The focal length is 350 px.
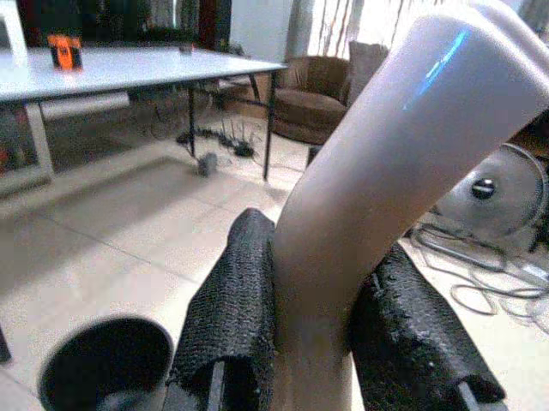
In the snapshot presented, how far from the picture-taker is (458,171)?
60 mm

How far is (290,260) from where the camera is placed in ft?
0.225

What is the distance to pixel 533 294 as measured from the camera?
1289 millimetres

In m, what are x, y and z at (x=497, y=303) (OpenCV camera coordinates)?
(0.793, 0.361, 1.225)

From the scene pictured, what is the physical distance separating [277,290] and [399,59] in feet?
0.163

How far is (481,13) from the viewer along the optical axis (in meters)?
0.057

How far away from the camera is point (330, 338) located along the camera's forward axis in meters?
0.073

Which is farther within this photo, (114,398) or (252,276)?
(114,398)

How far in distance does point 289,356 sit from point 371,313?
2.3 cm

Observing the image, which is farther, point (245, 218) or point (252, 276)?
point (245, 218)

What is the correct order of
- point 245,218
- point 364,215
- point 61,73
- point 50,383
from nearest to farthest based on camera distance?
point 364,215, point 245,218, point 50,383, point 61,73

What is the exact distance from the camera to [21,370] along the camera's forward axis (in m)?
0.861

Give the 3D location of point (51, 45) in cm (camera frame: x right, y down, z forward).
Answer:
(-61.5, -43.3, 96.5)

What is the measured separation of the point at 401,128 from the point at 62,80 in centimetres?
101.5

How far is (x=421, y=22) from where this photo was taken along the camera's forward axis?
0.198ft

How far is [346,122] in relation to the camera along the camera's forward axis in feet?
0.216

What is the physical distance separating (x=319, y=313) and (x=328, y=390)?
2.4cm

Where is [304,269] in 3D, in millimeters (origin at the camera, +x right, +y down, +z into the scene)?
(6, 13, 67)

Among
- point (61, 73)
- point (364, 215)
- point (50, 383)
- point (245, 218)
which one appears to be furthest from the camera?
point (61, 73)

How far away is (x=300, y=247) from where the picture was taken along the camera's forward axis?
66 mm

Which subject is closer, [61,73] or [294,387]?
[294,387]
